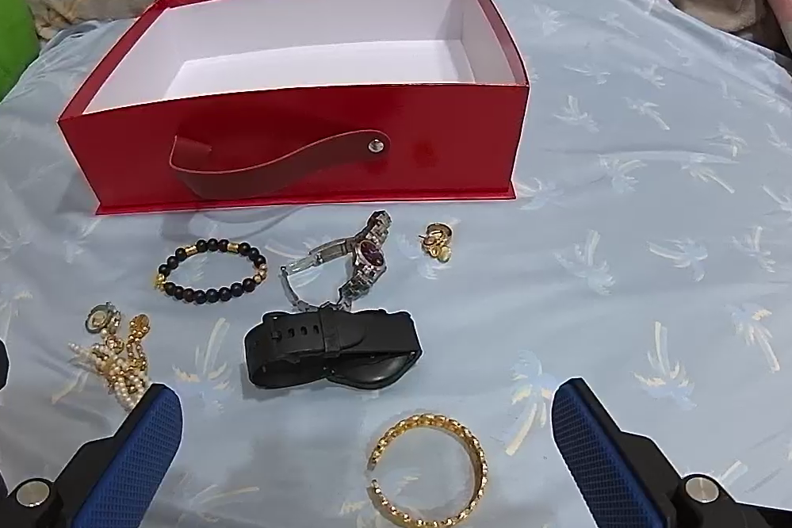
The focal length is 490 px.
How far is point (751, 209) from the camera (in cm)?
32.4
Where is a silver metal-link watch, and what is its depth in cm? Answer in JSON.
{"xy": [346, 260], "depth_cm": 31.1}
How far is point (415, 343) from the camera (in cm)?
25.6
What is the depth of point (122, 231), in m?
0.339
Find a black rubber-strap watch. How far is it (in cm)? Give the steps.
Pixel: (330, 347)
Edges: (244, 346), (421, 348)
Size in pixels = √((421 − 244)² + (348 − 346)²) = 177 px
True size ≈ 9.1 cm
Depth = focal length × true size ÷ size in pixels = 490 × 9.1 ÷ 177 = 25.2 cm
